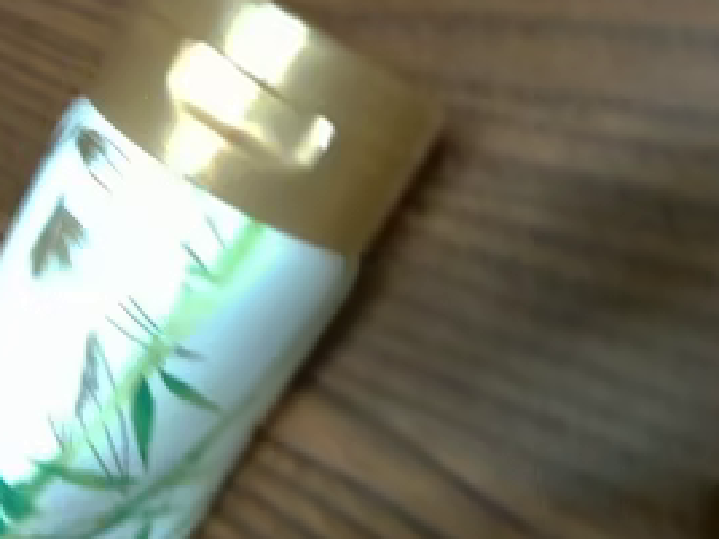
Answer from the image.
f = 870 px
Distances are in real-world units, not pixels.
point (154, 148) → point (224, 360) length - 32 millimetres
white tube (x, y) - (135, 387)
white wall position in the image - white wall not visible
